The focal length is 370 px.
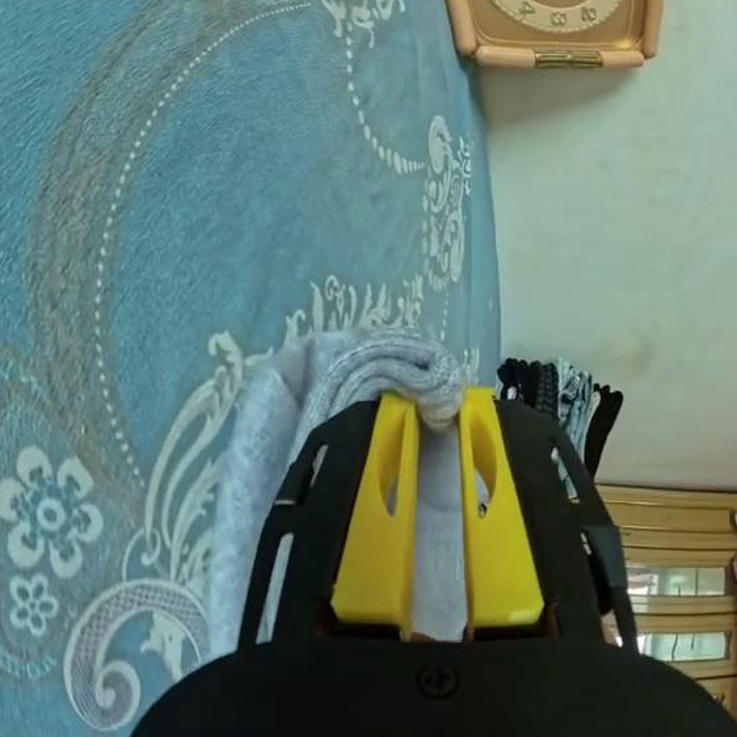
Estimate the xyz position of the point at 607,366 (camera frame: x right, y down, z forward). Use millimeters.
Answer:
(951, -24, 1263)

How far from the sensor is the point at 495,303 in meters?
1.038

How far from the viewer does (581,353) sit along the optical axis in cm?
126.3

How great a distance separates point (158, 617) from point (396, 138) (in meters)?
0.446

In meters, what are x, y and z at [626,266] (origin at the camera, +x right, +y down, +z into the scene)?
(0.763, -0.329, 0.909)

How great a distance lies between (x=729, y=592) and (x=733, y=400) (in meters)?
1.444

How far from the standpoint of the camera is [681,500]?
5.747 ft

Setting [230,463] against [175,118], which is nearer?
[175,118]

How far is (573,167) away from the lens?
0.754 m

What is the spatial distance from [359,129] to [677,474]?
2.578 meters

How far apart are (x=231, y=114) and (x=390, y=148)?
0.743 ft

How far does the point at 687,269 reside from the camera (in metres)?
0.811

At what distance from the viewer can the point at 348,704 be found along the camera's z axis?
1.61 inches

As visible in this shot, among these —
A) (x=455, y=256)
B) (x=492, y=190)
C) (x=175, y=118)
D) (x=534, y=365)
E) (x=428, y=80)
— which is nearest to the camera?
(x=175, y=118)

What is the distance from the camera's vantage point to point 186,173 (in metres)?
0.152

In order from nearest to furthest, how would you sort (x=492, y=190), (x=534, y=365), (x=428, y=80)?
(x=428, y=80) < (x=492, y=190) < (x=534, y=365)

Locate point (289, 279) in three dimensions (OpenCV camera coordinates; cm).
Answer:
(-5.2, -5.7, 23.4)

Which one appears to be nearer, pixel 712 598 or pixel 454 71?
pixel 454 71

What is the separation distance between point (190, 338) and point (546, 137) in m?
0.928

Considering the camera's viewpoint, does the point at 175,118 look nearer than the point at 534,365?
Yes

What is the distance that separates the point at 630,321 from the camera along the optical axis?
1056 millimetres

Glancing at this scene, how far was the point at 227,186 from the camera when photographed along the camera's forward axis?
0.177 metres

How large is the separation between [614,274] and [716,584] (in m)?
2.220
